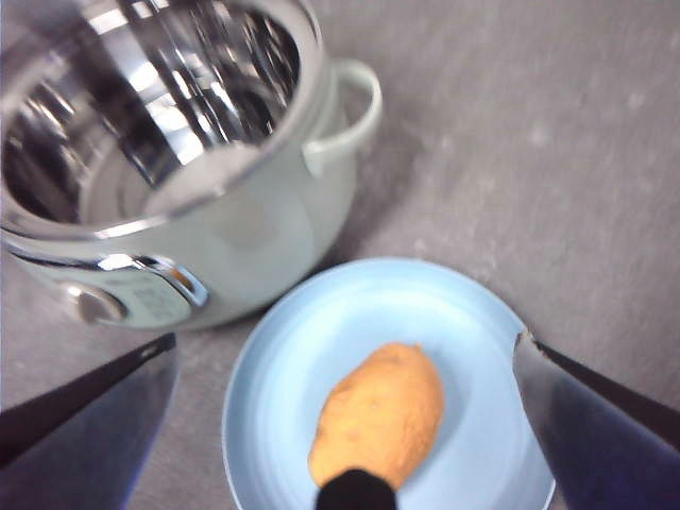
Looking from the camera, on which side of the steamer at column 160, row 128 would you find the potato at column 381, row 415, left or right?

right

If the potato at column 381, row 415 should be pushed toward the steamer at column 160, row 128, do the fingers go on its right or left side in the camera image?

right

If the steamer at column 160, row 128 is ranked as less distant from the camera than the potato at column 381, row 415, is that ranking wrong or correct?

wrong

